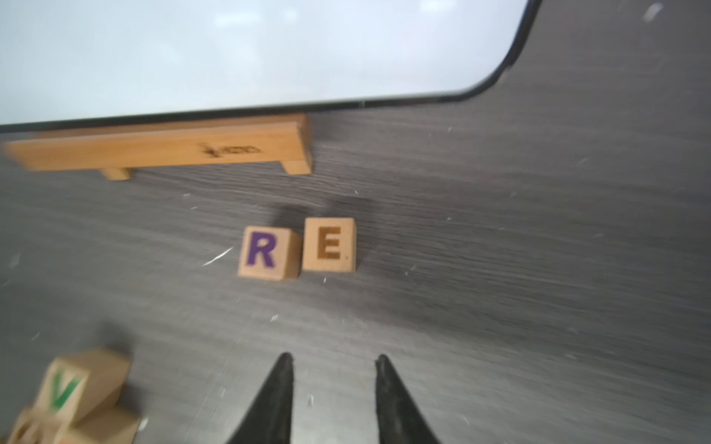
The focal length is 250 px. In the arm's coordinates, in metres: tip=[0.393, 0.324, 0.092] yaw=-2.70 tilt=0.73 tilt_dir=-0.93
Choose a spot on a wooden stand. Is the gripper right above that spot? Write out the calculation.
Wooden stand: at (112, 150)
Spot straight below the gripper: (368, 334)
Gap right in the image ~ -0.157 m
Gap up in the image ~ 0.106 m
Image right, in the arm's axes = (cos(yaw), sin(yaw)) = (cos(-2.70), sin(-2.70)) = (-0.904, -0.427)
Image up, in the arm's axes = (-sin(yaw), cos(yaw)) = (0.427, -0.904)
Move = gap right * image right + gap up * image up = -0.157 * (-0.904, -0.427) + 0.106 * (0.427, -0.904) = (0.187, -0.029) m
Goal = tip + move = (0.393, 0.324) + (0.187, -0.029) = (0.580, 0.295) m
Length of the move = sqrt(0.187**2 + (-0.029)**2) = 0.189 m
Lined up (within 0.02 m)? 0.189 >= 0.02, so no
